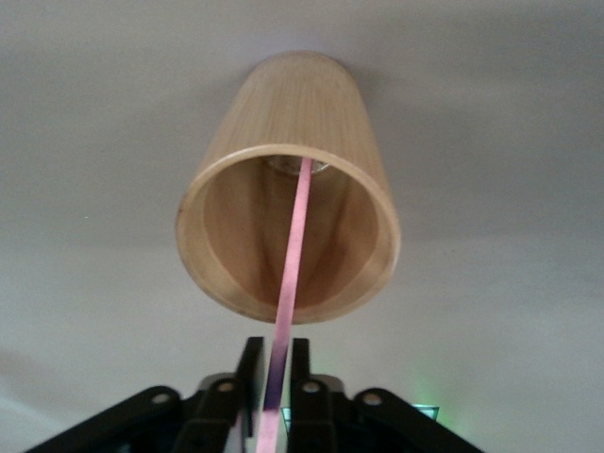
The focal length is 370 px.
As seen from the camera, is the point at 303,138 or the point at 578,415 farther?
the point at 578,415

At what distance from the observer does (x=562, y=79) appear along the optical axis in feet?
0.695

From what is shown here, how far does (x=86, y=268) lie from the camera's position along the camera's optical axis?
32.6cm

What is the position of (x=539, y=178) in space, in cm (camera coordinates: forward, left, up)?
(25.2, -16.4, 3.4)

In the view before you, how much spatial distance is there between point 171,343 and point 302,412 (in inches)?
12.96

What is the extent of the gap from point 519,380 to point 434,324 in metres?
0.152

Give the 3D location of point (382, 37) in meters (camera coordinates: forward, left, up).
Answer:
(0.202, -0.044, 0.106)

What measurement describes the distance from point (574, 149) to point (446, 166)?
81 mm

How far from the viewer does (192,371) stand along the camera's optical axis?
0.424m

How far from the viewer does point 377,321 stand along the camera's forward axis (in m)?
0.355

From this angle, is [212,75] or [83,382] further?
[83,382]

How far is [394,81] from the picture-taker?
0.216 metres

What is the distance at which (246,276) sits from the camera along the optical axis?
0.161 meters

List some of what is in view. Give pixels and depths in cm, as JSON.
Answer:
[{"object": "brown cup", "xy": [311, 104], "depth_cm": 14.0}, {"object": "chopstick", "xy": [293, 245], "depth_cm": 14.7}]

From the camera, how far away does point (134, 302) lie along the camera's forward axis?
353 millimetres

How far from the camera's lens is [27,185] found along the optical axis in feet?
0.895

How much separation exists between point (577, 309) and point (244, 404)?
343 mm

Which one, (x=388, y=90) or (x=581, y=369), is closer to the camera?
(x=388, y=90)
